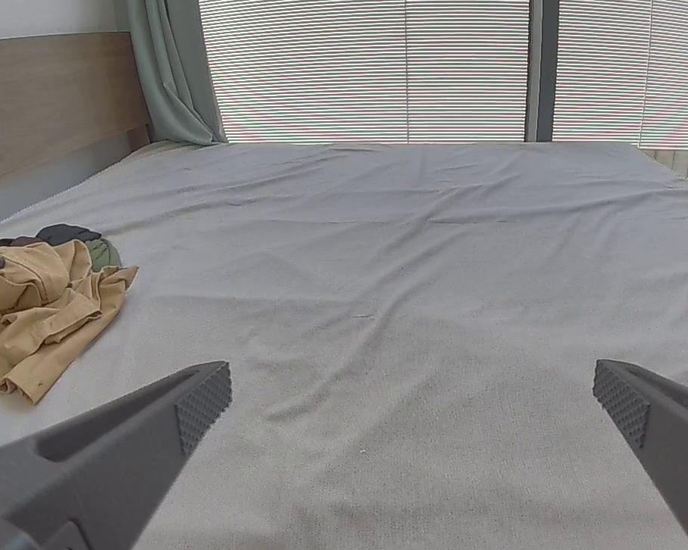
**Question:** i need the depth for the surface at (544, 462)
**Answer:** 33.7 centimeters.

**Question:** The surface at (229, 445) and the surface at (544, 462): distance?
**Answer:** 30.8 centimeters.

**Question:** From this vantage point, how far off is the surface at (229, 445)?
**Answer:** 41.5 centimeters.

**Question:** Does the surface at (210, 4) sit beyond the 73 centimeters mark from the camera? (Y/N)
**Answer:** Y.

